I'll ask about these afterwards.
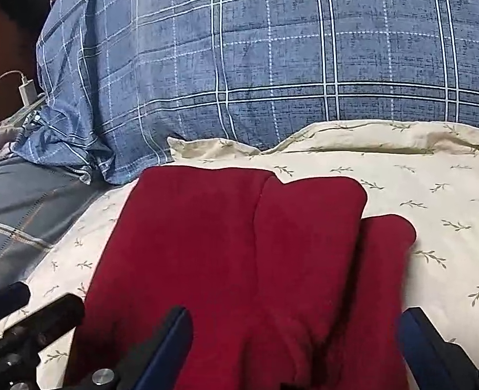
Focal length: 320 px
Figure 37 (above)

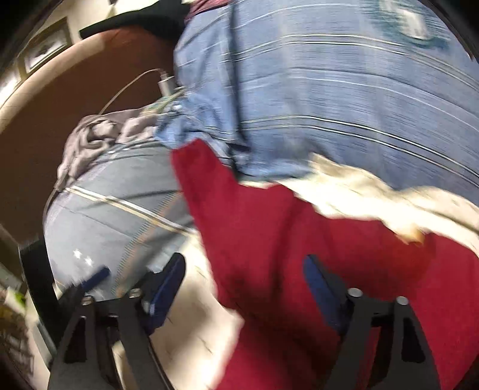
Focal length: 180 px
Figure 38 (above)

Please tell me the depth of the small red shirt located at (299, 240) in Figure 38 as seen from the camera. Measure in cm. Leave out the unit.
17.4

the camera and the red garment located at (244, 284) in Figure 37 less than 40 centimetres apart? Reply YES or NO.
YES

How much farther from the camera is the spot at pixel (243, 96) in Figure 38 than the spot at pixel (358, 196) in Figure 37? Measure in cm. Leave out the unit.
10.3

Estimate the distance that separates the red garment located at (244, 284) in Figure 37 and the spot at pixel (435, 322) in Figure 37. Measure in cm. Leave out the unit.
12.7

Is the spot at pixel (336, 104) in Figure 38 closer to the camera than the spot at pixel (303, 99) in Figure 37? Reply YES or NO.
YES

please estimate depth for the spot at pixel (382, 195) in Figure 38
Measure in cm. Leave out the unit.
22.5

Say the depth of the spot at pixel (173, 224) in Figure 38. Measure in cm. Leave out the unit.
29.9

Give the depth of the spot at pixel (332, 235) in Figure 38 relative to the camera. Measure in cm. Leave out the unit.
19.1

